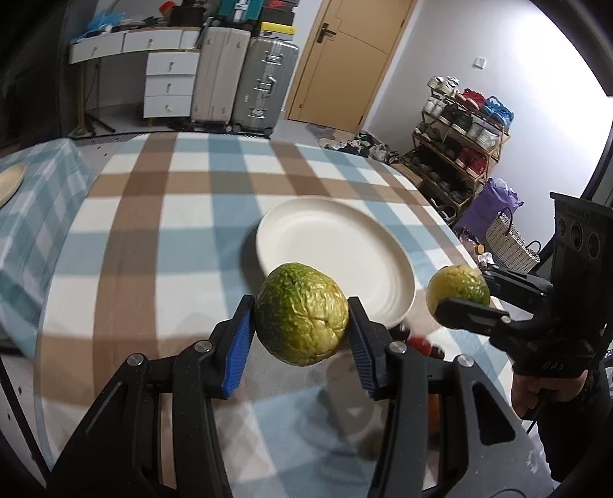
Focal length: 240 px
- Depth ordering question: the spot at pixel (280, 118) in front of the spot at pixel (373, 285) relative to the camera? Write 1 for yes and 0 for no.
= 0
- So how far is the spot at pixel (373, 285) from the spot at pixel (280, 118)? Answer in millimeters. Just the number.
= 2566
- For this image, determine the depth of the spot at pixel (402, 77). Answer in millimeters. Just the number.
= 2232
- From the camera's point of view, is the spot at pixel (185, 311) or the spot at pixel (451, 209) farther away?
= spot at pixel (451, 209)
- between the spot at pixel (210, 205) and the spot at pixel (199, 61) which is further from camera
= spot at pixel (199, 61)
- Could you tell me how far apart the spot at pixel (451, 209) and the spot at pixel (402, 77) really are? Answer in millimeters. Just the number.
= 1887
